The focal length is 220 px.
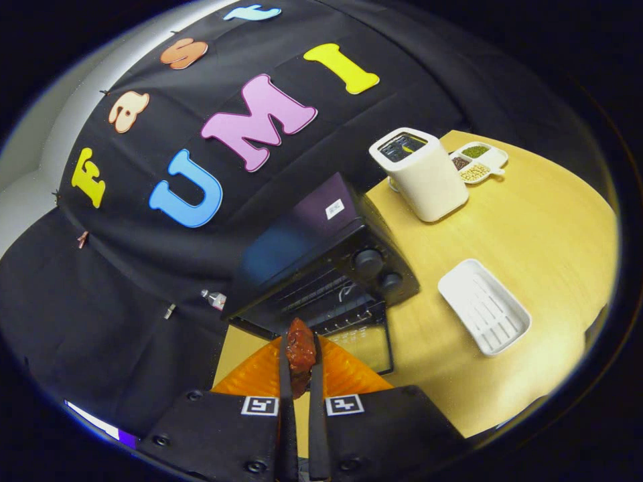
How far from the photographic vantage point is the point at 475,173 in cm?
39.4

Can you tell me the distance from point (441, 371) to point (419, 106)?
0.935 meters

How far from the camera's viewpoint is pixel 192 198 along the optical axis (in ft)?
2.504

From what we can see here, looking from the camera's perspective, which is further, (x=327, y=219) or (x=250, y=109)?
(x=250, y=109)

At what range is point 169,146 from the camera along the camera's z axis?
2.063 ft

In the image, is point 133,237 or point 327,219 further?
point 133,237

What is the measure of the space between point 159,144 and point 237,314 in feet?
2.672

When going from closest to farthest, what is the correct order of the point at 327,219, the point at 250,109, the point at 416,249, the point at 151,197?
the point at 327,219 → the point at 416,249 → the point at 250,109 → the point at 151,197

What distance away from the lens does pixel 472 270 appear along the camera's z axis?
265 millimetres

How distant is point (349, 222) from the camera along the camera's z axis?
0.267m

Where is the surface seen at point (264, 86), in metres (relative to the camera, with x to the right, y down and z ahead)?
(-0.177, -0.627, 0.563)

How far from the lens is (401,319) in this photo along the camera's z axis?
0.323m

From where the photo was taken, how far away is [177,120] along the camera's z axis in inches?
22.60

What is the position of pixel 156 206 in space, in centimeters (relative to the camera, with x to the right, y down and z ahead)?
(-70.6, -18.3, 74.4)

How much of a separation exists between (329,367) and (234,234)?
0.867 metres

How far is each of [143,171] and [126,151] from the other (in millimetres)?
156

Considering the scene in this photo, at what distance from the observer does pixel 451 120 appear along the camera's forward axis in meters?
0.662

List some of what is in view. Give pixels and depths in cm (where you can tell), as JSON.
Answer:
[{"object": "white toaster", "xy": [421, 173], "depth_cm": 34.0}, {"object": "wire rack", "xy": [352, 320]}, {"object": "black toaster oven", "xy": [324, 258], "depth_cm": 26.8}, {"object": "wooden table", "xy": [532, 227]}, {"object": "white ridged tray", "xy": [483, 306]}]
